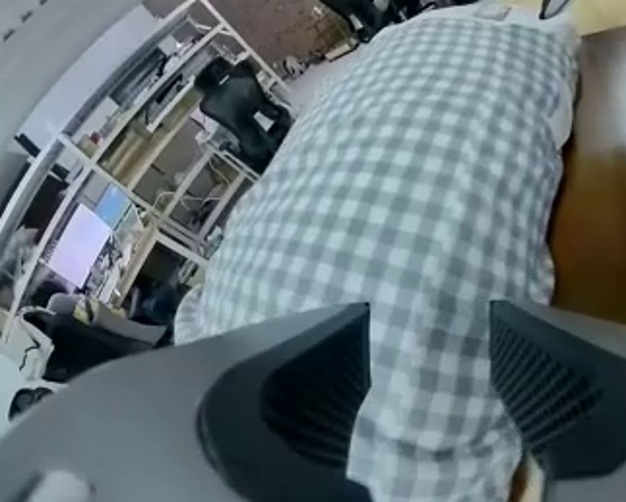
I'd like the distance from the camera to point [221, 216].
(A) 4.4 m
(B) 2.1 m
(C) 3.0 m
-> C
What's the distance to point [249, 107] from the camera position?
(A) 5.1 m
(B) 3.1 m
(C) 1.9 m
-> C
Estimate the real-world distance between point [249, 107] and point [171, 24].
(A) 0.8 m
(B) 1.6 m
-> B
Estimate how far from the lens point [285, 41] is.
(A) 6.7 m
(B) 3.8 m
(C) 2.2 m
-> B
